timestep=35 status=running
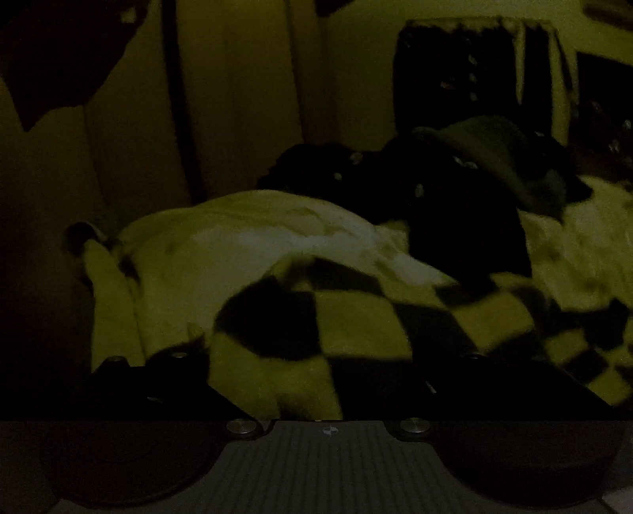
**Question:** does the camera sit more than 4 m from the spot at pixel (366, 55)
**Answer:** no

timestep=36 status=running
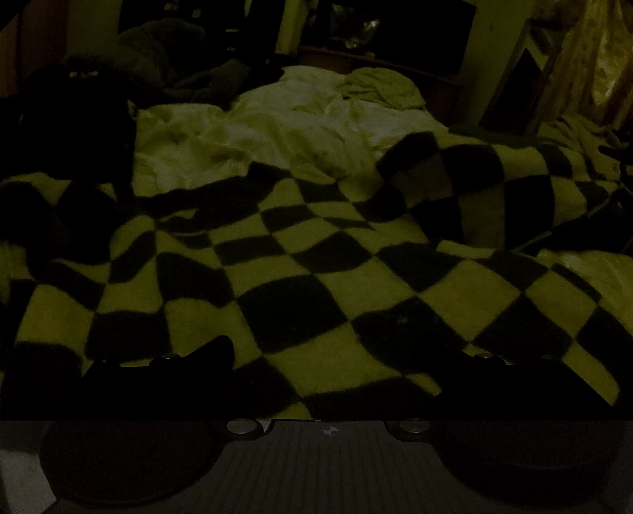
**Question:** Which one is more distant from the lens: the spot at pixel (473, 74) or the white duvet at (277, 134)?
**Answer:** the spot at pixel (473, 74)

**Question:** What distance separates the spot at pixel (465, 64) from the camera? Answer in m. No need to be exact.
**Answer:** 1.7 m

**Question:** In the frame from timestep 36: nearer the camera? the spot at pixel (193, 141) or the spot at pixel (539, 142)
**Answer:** the spot at pixel (539, 142)

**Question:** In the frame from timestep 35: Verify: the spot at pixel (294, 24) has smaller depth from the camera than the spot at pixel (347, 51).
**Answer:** yes

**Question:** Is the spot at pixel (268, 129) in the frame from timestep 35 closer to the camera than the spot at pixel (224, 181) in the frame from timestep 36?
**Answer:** no

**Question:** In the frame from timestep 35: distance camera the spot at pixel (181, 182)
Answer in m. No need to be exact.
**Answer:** 1.2 m

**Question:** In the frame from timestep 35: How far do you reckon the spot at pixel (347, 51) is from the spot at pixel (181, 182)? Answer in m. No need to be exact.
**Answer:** 2.1 m

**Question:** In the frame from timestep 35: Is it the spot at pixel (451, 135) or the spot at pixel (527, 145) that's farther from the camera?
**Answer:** the spot at pixel (527, 145)

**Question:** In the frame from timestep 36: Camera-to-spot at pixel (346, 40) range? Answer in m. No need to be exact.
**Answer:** 1.5 m

